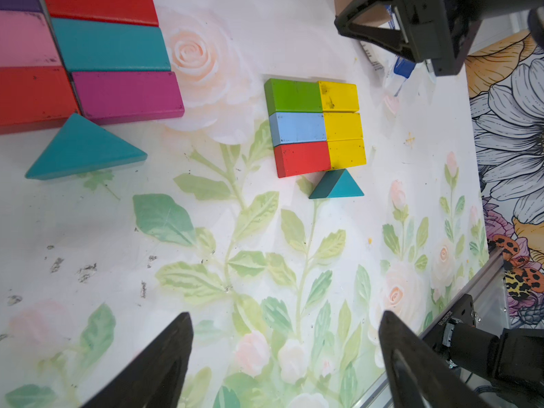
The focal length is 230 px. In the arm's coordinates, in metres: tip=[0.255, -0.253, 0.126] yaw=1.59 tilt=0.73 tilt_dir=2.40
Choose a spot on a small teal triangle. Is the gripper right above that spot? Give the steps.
Small teal triangle: pixel (85, 149)
Where the gripper would land: (215, 263)
Error right in the picture ≈ -0.082 m
Error up in the picture ≈ 0.078 m
Picture right, in the arm's axes = (cos(yaw), sin(yaw)) = (cos(1.59), sin(1.59)) = (-0.019, 1.000)
Picture up, in the arm's axes = (-sin(yaw), cos(yaw)) = (-1.000, -0.019)
Move = error right × picture right + error up × picture up = -0.082 × (-0.019, 1.000) + 0.078 × (-1.000, -0.019) = (-0.076, -0.083) m
New position = tip + move = (0.255, -0.253) + (-0.076, -0.083) = (0.179, -0.336) m
Length of the move = √((-0.076)² + (-0.083)²) = 0.113 m
Lined up (within 0.02 m)? 0.113 ≥ 0.02, so no
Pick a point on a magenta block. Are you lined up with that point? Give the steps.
Magenta block: pixel (119, 96)
Where the gripper would land: (215, 263)
Error right in the picture ≈ -0.068 m
Error up in the picture ≈ 0.115 m
Picture right, in the arm's axes = (cos(yaw), sin(yaw)) = (cos(1.59), sin(1.59)) = (-0.019, 1.000)
Picture up, in the arm's axes = (-sin(yaw), cos(yaw)) = (-1.000, -0.019)
Move = error right × picture right + error up × picture up = -0.068 × (-0.019, 1.000) + 0.115 × (-1.000, -0.019) = (-0.114, -0.070) m
New position = tip + move = (0.255, -0.253) + (-0.114, -0.070) = (0.141, -0.323) m
Length of the move = √((-0.114)² + (-0.070)²) = 0.134 m
Lined up (within 0.02 m)? 0.134 ≥ 0.02, so no
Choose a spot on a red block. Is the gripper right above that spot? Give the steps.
Red block: pixel (299, 157)
Where the gripper would land: (215, 263)
Error right in the picture ≈ 0.080 m
Error up in the picture ≈ 0.091 m
Picture right, in the arm's axes = (cos(yaw), sin(yaw)) = (cos(1.59), sin(1.59)) = (-0.019, 1.000)
Picture up, in the arm's axes = (-sin(yaw), cos(yaw)) = (-1.000, -0.019)
Move = error right × picture right + error up × picture up = 0.080 × (-0.019, 1.000) + 0.091 × (-1.000, -0.019) = (-0.093, 0.078) m
New position = tip + move = (0.255, -0.253) + (-0.093, 0.078) = (0.162, -0.175) m
Length of the move = √((-0.093)² + 0.078²) = 0.121 m
Lined up (within 0.02 m)? 0.121 ≥ 0.02, so no
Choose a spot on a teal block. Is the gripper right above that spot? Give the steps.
Teal block: pixel (338, 184)
Where the gripper would land: (215, 263)
Error right in the picture ≈ 0.119 m
Error up in the picture ≈ 0.066 m
Picture right, in the arm's axes = (cos(yaw), sin(yaw)) = (cos(1.59), sin(1.59)) = (-0.019, 1.000)
Picture up, in the arm's axes = (-sin(yaw), cos(yaw)) = (-1.000, -0.019)
Move = error right × picture right + error up × picture up = 0.119 × (-0.019, 1.000) + 0.066 × (-1.000, -0.019) = (-0.068, 0.118) m
New position = tip + move = (0.255, -0.253) + (-0.068, 0.118) = (0.187, -0.135) m
Length of the move = √((-0.068)² + 0.118²) = 0.136 m
Lined up (within 0.02 m)? 0.136 ≥ 0.02, so no
